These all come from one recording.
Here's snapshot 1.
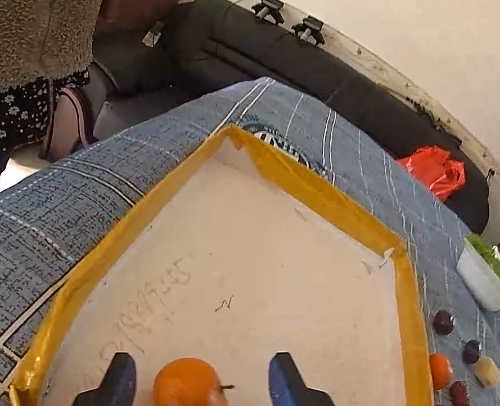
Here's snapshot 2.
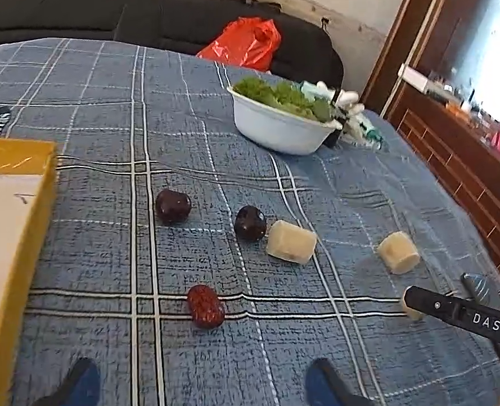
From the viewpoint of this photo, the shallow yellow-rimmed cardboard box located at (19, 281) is 0.154 m away.
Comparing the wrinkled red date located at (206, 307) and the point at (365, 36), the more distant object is the point at (365, 36).
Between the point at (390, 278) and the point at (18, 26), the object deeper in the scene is the point at (18, 26).
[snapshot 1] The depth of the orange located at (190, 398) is 0.125 m.
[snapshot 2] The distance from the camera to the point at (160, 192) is 0.273 m.
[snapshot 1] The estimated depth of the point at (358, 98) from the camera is 1.511 m.
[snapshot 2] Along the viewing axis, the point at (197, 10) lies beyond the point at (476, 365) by 1.090 m.
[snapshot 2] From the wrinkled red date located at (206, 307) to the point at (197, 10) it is 1.483 m.
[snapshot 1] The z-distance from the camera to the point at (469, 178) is 1.507 m.
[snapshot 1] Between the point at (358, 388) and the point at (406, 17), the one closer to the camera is the point at (358, 388).
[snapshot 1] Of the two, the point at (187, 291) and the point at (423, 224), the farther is the point at (423, 224).
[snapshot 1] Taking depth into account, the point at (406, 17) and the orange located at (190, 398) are 1.930 m apart.
